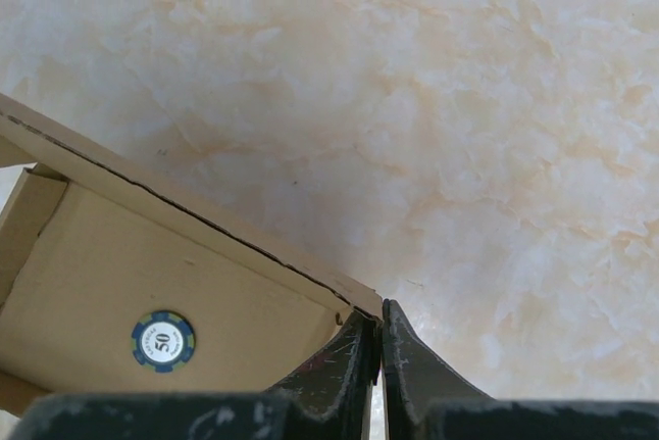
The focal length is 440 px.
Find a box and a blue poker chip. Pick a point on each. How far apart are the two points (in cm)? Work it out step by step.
Box: pixel (111, 249), depth: about 28.3 cm
Blue poker chip: pixel (162, 334), depth: about 28.7 cm
Gap across the image: about 6.4 cm
Depth gap = 28.7 - 28.3 = 0.4 cm
Distance = sqrt(gap across the image^2 + depth gap^2) = sqrt(6.4^2 + 0.4^2) = 6.4 cm
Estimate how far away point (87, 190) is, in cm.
27.9
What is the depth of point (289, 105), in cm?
29.1
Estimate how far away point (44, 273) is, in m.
0.280
